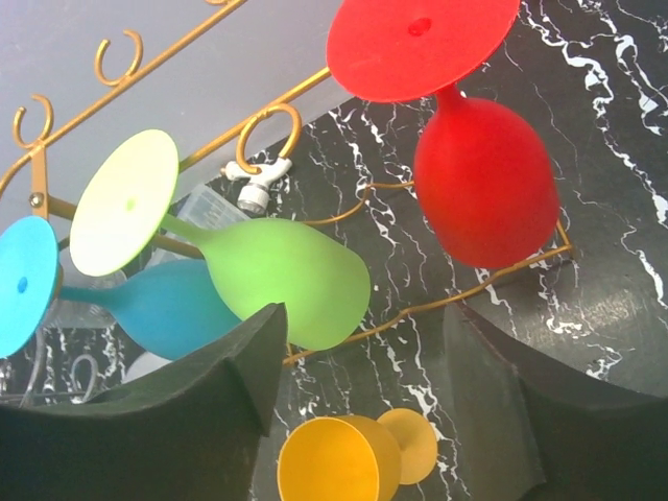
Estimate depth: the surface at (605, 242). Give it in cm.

42.0

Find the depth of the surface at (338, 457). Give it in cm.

38.7

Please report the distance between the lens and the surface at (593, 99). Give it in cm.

45.7

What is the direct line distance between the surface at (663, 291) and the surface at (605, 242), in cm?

6.6

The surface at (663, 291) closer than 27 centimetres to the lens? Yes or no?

no

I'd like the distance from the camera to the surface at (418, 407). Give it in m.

0.470

